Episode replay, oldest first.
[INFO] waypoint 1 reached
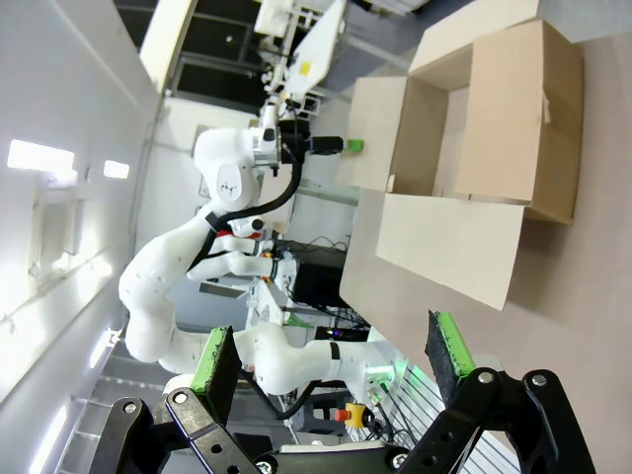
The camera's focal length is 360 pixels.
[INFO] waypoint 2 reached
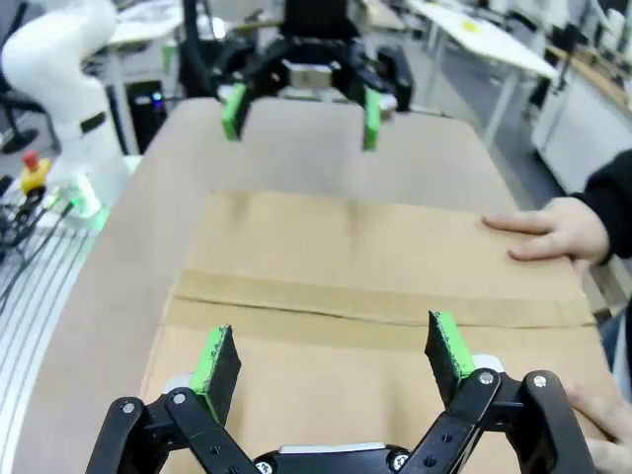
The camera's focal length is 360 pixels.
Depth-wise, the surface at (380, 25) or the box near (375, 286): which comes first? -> It's the box near (375, 286).
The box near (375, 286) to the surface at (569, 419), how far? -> They're about 0.6 feet apart.
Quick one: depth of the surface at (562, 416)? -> 0.2 feet, roughly.
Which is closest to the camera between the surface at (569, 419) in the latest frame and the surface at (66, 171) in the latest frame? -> That would be the surface at (569, 419) in the latest frame.
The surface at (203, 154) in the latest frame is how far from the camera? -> Roughly 1.7 feet from the viewpoint.
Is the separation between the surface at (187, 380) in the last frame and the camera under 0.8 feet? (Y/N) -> Y
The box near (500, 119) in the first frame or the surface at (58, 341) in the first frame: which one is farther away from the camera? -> The surface at (58, 341) in the first frame sits farther back.
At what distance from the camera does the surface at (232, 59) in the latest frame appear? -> The surface at (232, 59) in the latest frame sits about 0.8 feet away.
